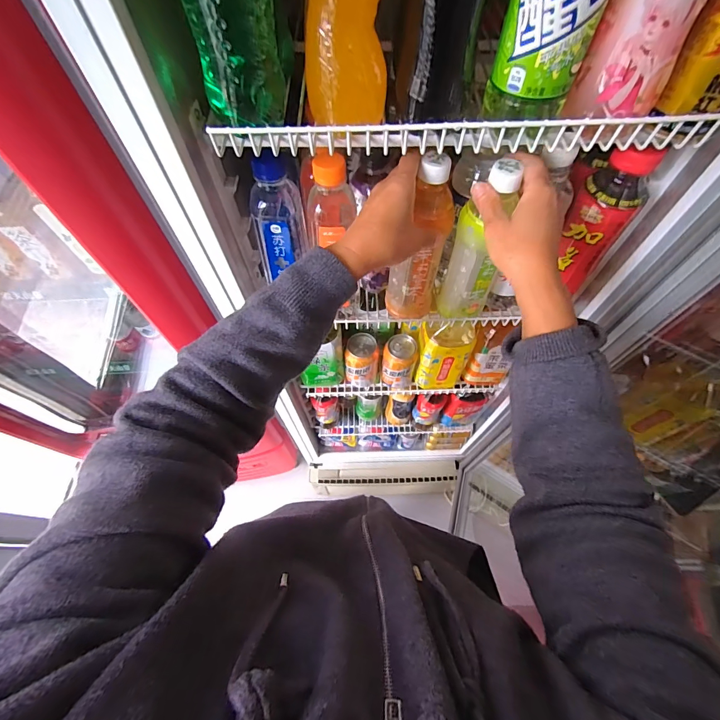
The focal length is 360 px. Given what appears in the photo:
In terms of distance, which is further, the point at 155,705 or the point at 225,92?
the point at 225,92

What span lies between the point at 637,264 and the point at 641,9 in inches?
9.69

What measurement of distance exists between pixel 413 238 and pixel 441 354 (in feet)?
1.039

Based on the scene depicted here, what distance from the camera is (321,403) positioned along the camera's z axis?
80.8 centimetres

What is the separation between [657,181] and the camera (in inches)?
14.50

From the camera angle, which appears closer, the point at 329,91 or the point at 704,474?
the point at 329,91

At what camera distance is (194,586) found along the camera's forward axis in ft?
0.629

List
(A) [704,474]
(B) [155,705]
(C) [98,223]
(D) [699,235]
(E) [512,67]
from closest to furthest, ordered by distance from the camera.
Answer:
(B) [155,705], (E) [512,67], (D) [699,235], (C) [98,223], (A) [704,474]

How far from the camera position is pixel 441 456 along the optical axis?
1.151 m

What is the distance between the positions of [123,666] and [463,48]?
0.397m

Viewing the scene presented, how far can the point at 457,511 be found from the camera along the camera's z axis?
1.087m

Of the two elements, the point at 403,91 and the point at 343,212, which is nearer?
the point at 403,91

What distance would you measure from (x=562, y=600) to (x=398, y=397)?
578 millimetres

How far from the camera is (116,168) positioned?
1.213ft

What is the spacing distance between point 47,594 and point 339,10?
37.0 cm

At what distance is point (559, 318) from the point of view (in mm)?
299

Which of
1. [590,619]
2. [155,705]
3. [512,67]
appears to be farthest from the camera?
[512,67]

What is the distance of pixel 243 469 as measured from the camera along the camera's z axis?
1.166 meters

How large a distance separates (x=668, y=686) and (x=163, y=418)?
0.325m

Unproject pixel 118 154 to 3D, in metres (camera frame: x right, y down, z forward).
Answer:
(-0.246, -0.209, 0.366)

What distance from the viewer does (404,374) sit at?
2.244 feet

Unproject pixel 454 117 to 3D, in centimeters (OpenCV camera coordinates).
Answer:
(7.6, -19.4, 28.8)

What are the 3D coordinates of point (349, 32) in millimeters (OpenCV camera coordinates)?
(-7, -224, 246)
